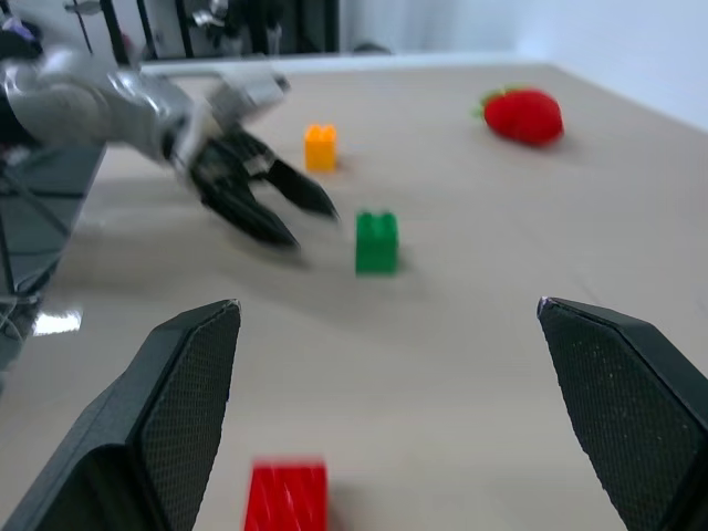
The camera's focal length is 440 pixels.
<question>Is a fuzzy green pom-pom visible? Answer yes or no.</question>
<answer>no</answer>
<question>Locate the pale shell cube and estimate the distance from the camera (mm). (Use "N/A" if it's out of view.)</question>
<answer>N/A</answer>
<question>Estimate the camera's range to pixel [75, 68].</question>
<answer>approx. 328 millimetres</answer>
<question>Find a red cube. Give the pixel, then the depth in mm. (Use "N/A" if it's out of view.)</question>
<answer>[285, 499], 165 millimetres</answer>
